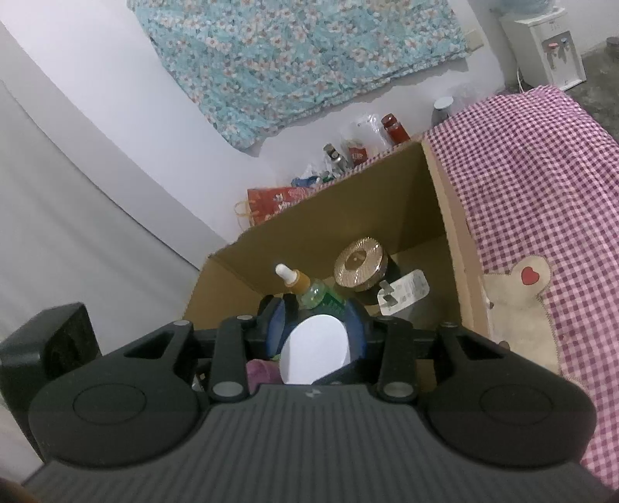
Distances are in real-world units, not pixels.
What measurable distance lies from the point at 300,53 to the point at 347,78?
23.8 centimetres

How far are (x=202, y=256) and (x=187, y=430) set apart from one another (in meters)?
1.242

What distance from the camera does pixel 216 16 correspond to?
0.961 metres

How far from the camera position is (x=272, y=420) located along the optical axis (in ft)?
0.154

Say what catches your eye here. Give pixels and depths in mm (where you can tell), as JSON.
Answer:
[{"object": "white plug", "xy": [404, 290]}, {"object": "pink checked cloth", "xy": [522, 174], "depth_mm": 260}, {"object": "white jar", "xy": [313, 352]}]

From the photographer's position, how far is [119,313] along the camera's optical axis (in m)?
0.991

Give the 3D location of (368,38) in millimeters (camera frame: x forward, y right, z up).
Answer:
(1010, 230, 840)

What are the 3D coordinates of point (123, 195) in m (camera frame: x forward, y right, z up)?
(0.995, -0.774, 0.171)

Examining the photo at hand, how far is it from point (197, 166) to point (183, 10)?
0.768 m

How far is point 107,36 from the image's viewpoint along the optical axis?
2.726 ft

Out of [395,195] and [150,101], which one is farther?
[150,101]

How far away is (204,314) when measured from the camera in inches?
14.32

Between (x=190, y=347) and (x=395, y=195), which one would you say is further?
(x=395, y=195)

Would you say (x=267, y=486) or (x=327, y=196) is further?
(x=327, y=196)

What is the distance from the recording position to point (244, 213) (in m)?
1.258

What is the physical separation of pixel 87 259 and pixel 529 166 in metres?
1.352

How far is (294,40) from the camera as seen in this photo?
104.8cm

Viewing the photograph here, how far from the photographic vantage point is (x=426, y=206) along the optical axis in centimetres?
26.9
